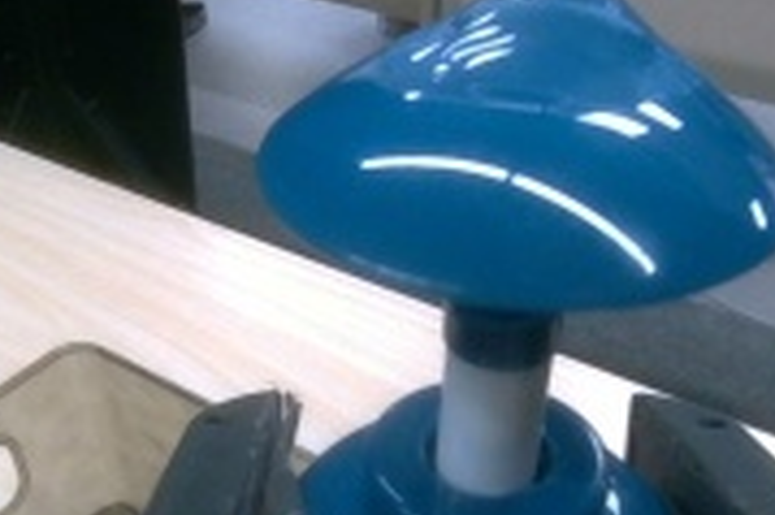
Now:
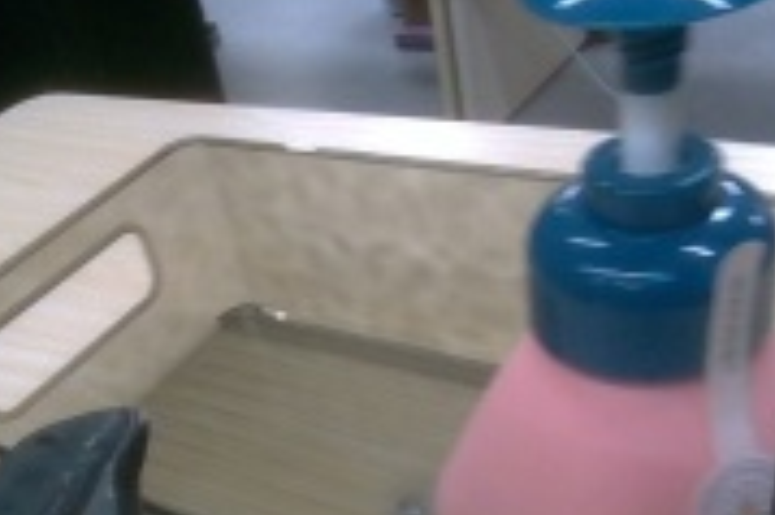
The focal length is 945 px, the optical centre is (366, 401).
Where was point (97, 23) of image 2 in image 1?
[72, 7]
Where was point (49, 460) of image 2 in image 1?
on the gripper
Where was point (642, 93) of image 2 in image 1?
moved
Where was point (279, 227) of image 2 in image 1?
[168, 452]
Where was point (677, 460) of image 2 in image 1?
out of view
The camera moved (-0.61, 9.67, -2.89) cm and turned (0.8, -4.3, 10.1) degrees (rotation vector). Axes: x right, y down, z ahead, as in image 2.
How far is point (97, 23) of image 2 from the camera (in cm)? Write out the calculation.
In image 1: (72, 7)
Lens distortion: small
Corrected for the turn = (72, 7) rotated by (-0.8, 4.3, -10.1) degrees = (88, 81)
Disparity in y = 81 − 23 = 58 px
Pixels from centre = 81 − 401 = -320 px
Depth = (focal length × move down − pixels from centre × move ahead) ÷ disparity = (945 × 9.67 − (-320) × (-2.89)) ÷ 58 = (9138.15 − 924.8) ÷ 58 = 8213.35 ÷ 58 = 141.6 cm
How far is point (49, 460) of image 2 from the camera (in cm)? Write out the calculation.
In image 1: it moves with the camera, so can't triangulate
Depth ≈ 8.7 cm
